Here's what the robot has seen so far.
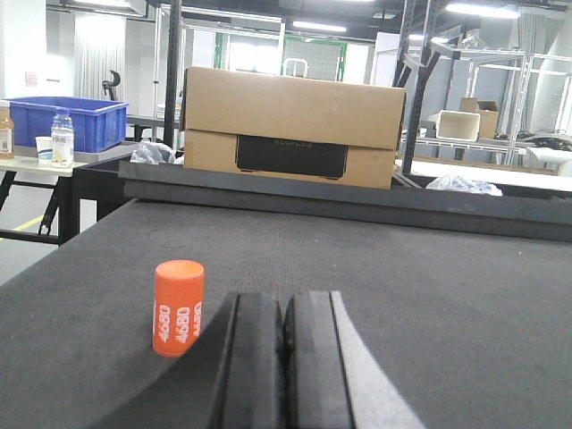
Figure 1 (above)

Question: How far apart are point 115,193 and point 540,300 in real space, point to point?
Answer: I get 45.8 inches.

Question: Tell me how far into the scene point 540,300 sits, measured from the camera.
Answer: Roughly 25.4 inches from the viewpoint.

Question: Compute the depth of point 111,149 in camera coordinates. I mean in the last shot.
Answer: Around 69.4 inches.

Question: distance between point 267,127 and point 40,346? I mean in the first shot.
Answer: Around 24.9 inches.

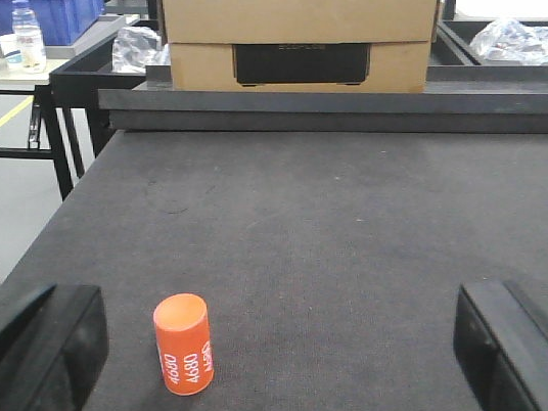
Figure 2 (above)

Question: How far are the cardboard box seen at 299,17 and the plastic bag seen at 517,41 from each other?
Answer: Somewhere around 40.0 inches.

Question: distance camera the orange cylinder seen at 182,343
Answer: Its depth is about 17.0 inches.

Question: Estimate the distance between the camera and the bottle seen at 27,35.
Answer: Roughly 51.8 inches from the viewpoint.

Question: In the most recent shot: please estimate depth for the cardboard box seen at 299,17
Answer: Roughly 33.0 inches.

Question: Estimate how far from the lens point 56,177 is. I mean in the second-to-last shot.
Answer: It's roughly 58.8 inches from the lens.

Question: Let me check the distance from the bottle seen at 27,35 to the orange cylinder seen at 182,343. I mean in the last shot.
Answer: Just about 47.0 inches.

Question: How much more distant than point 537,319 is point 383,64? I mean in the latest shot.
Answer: Depth difference is 31.4 inches.

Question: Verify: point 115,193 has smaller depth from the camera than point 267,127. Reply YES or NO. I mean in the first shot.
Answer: NO

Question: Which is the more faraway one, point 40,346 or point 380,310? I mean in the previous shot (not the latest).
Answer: Point 380,310 is further.

